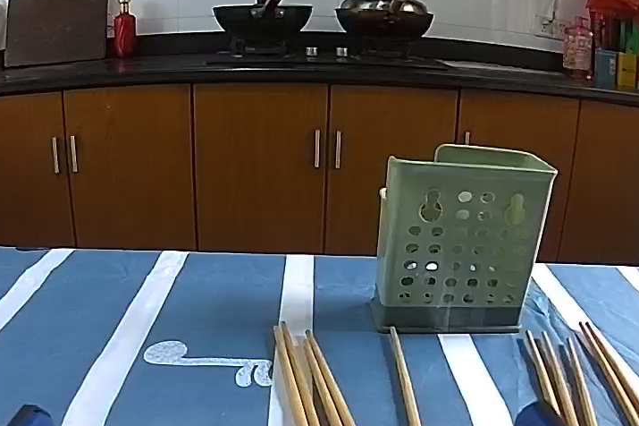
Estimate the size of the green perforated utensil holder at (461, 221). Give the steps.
Actual span ~ 15.3 cm
Opposite edges: (457, 331), (472, 145)
Span in pixels = sqrt((472 - 457)**2 + (331 - 145)**2) = 187 px
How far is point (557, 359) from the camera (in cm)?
39.4
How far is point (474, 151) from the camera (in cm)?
42.9
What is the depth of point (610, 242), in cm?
164.6
